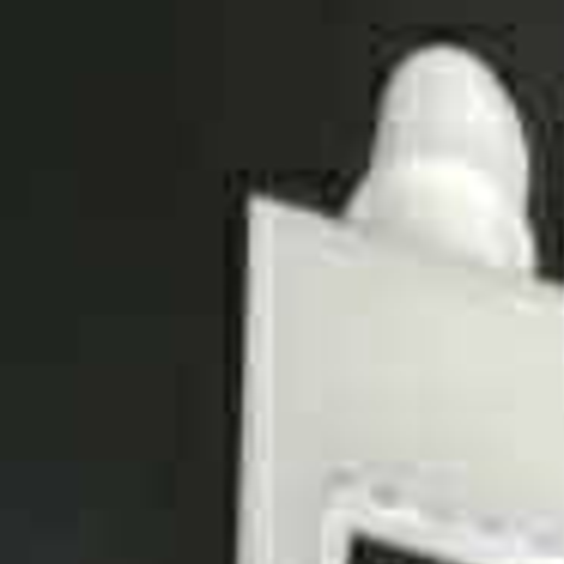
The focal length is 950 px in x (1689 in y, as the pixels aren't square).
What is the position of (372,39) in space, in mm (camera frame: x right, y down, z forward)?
(19, -29, 200)

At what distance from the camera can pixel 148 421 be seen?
0.638 feet

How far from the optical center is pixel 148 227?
0.657 ft

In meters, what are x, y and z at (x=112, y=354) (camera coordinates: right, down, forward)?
(-0.034, 0.008, 0.197)

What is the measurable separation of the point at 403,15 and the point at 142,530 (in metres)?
0.08

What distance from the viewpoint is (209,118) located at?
0.20m

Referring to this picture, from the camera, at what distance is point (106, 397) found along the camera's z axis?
0.20 meters

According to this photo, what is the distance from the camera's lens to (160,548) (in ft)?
0.63

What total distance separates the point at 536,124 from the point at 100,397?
94 millimetres

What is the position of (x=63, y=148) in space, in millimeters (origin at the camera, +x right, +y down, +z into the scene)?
(-45, -15, 205)

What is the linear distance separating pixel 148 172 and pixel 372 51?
4.8 centimetres

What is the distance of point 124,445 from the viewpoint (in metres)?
0.19

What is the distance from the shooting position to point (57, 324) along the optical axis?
0.20 m

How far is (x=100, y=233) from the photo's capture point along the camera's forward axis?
201 millimetres

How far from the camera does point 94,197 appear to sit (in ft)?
0.67
